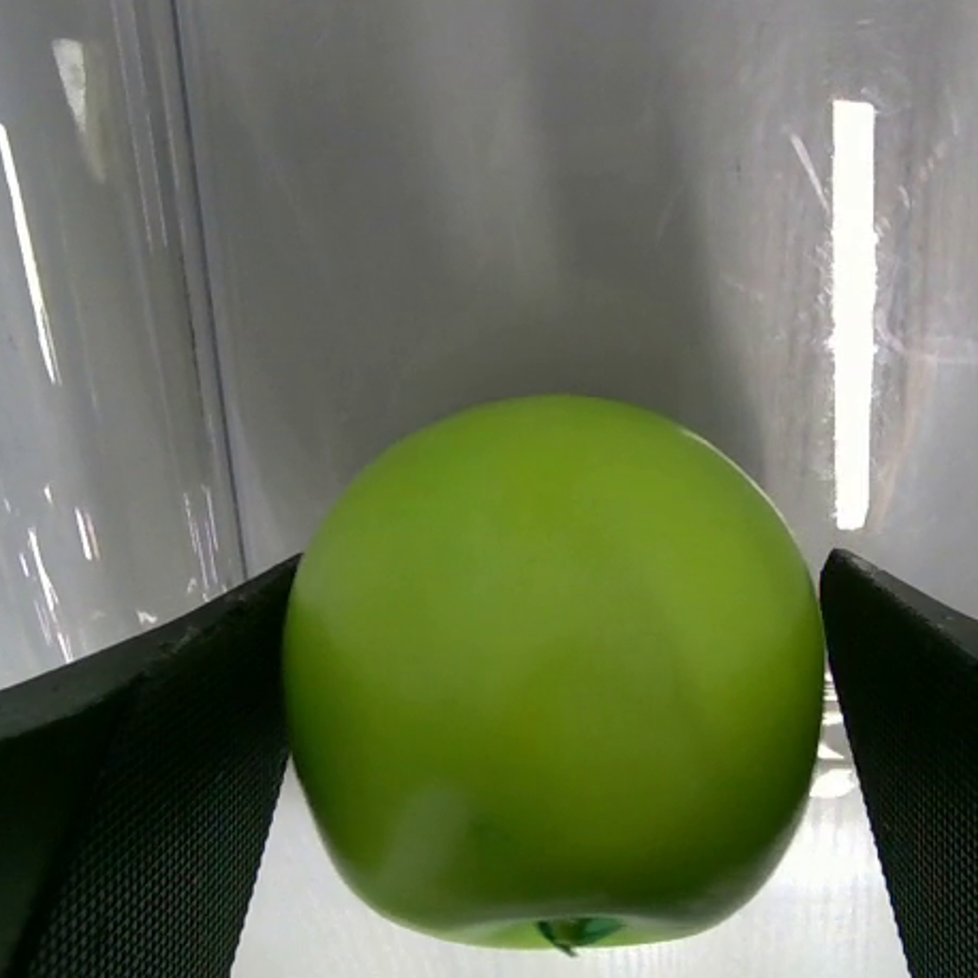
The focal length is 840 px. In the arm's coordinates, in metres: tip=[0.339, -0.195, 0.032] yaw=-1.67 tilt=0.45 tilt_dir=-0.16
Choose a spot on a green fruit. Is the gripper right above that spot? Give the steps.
Green fruit: at (554, 624)
Going straight down, the gripper lands at: (563, 556)
Offset right in the image ≈ -0.002 m
Offset up in the image ≈ 0.019 m (measured parallel to the ground, though from here the point appears below the landing spot)
Image right, in the arm's axes = (cos(yaw), sin(yaw)) = (cos(-1.67), sin(-1.67)) = (-0.099, -0.995)
Image up, in the arm's axes = (-sin(yaw), cos(yaw)) = (0.995, -0.099)
Move = offset right × image right + offset up × image up = -0.002 × (-0.099, -0.995) + 0.019 × (0.995, -0.099) = (0.019, 0.000) m
New position = tip + move = (0.339, -0.195) + (0.019, 0.000) = (0.358, -0.195) m
Length of the move = √(0.019² + 0.000²) = 0.019 m
Lined up (within 0.02 m)? 0.019 < 0.02, so yes
